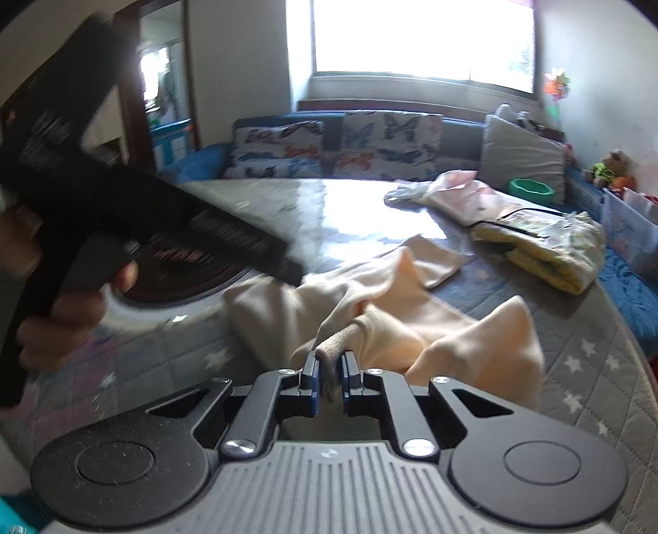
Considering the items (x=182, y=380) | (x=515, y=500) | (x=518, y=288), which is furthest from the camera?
(x=518, y=288)

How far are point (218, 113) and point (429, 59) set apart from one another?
72.95 inches

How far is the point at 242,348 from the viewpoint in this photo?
0.260 m

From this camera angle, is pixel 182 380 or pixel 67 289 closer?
pixel 67 289

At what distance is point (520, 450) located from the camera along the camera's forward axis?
47mm

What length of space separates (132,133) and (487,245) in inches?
118.46

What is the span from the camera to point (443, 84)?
202.8 cm

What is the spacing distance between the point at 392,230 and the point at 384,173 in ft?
4.565

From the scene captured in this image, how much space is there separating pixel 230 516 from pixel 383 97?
2.711 metres

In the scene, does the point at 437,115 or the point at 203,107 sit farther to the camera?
the point at 203,107

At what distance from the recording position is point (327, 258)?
0.376 meters

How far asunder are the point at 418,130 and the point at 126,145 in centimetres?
249.8

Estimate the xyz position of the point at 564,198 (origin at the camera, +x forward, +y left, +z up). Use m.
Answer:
(1.431, -1.470, 0.534)

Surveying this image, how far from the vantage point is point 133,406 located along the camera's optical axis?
20.2 centimetres

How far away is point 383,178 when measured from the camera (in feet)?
5.532

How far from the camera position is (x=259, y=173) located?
1699 millimetres

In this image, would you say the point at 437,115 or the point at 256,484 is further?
the point at 437,115

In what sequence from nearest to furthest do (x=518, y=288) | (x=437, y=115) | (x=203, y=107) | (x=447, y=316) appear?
(x=447, y=316), (x=518, y=288), (x=437, y=115), (x=203, y=107)

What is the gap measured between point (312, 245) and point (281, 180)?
324 mm

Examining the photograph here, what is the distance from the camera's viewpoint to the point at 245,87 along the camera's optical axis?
1804 mm

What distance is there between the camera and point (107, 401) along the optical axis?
0.661 feet

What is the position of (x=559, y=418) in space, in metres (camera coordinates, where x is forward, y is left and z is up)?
(0.174, -0.184, -0.108)

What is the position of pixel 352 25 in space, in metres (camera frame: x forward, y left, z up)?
(1.984, -0.212, 2.300)
